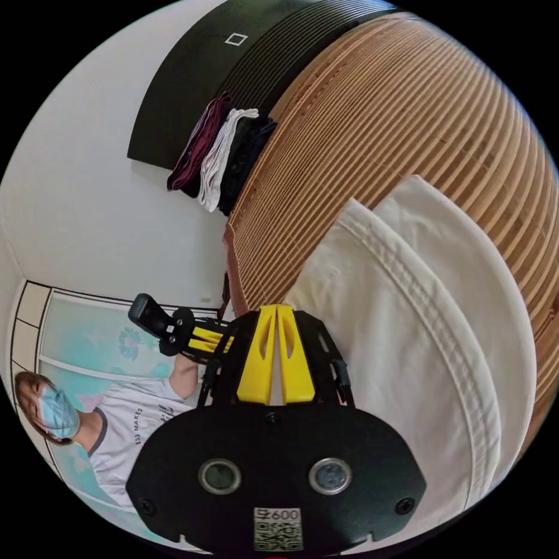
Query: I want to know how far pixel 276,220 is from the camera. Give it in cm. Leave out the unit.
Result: 37.3
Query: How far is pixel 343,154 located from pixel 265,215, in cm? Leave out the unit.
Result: 24.0
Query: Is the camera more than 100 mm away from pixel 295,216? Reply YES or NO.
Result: YES
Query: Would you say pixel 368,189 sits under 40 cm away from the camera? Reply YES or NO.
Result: YES
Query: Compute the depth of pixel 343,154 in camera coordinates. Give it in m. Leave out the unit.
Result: 0.232
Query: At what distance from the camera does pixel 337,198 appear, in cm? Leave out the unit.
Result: 23.8
